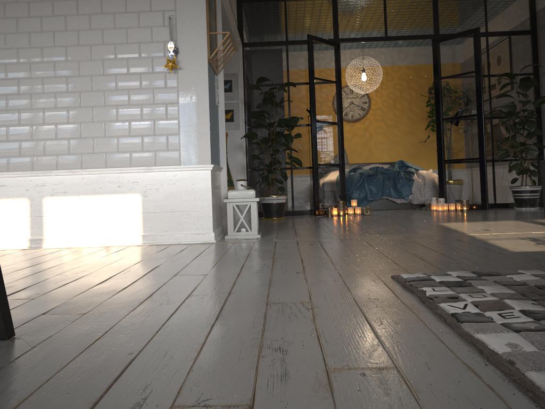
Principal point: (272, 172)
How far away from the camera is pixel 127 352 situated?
1225mm

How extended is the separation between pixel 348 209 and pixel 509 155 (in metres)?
2.14

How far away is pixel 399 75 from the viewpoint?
9.04m

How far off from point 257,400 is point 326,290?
96cm

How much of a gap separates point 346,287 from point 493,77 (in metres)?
5.48

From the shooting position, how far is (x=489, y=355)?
3.58 ft

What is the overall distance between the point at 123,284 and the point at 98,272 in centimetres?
42

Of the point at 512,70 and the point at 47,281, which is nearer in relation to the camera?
the point at 47,281

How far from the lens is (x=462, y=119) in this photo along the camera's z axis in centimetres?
611

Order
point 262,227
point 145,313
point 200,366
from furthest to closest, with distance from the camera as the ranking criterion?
1. point 262,227
2. point 145,313
3. point 200,366

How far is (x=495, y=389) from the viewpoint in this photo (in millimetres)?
943

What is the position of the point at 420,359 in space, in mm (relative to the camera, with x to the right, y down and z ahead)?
(347, 437, 1102)

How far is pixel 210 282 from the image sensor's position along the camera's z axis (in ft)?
6.87

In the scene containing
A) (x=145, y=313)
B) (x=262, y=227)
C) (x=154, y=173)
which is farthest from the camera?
(x=262, y=227)

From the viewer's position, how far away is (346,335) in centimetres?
130

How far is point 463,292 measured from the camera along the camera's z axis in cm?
164

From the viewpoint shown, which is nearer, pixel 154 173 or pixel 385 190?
pixel 154 173

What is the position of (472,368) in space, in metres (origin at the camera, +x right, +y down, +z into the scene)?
(0.45, 0.44, 1.05)

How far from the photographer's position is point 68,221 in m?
3.64

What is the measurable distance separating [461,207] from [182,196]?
384cm

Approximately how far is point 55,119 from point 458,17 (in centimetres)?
530

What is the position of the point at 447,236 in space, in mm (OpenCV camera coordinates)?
(1279, 470, 3435)

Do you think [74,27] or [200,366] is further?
[74,27]
